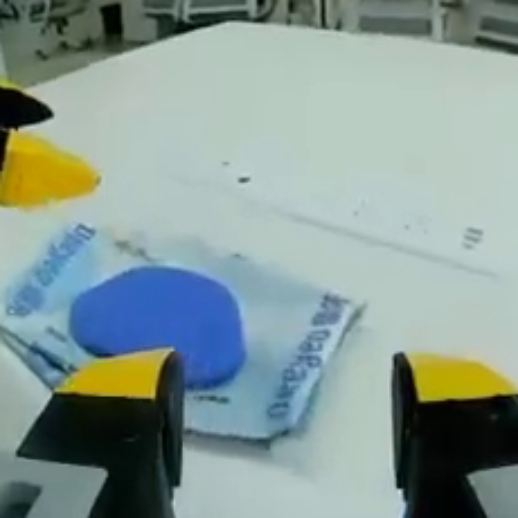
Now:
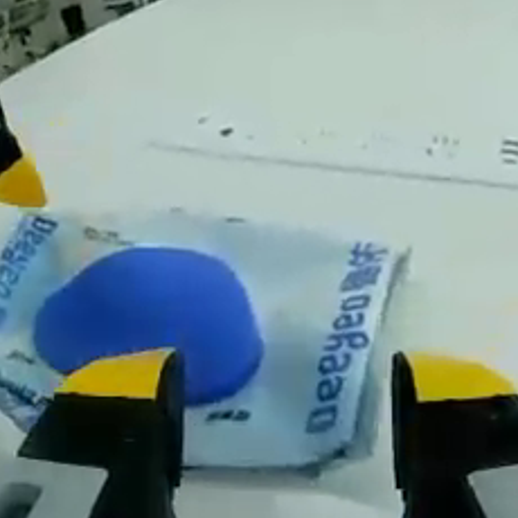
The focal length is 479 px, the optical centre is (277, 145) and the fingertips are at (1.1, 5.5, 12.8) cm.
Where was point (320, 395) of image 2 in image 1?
[280, 394]
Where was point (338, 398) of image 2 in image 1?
[291, 398]
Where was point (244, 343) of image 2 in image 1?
[232, 350]
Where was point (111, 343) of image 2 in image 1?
[132, 335]
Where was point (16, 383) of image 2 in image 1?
[51, 352]
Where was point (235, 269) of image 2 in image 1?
[234, 294]
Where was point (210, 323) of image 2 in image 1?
[209, 331]
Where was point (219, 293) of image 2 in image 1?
[219, 310]
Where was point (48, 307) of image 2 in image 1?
[82, 300]
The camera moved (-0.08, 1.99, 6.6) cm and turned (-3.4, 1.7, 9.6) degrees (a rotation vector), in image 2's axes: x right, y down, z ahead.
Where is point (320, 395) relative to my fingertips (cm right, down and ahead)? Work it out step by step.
Same point in image 1: (280, 394)
Lens distortion: too large to triangulate
Depth by eye ≈ 14.2 cm
Right of the camera ≈ 1.4 cm
Down from the camera ≈ 8.2 cm
Offset = (right, down, depth) − fingertips = (1.4, 8.2, 14.2) − (1.1, 5.5, 12.8) = (0.3, 2.7, 1.4) cm
Between the fingers? no
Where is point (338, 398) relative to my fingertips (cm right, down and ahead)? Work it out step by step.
Same point in image 1: (291, 398)
Lens distortion: too large to triangulate
Depth by eye ≈ 13.9 cm
Right of the camera ≈ 2.0 cm
Down from the camera ≈ 8.2 cm
Offset = (right, down, depth) − fingertips = (2.0, 8.2, 13.9) − (1.1, 5.5, 12.8) = (0.9, 2.7, 1.1) cm
Between the fingers? no
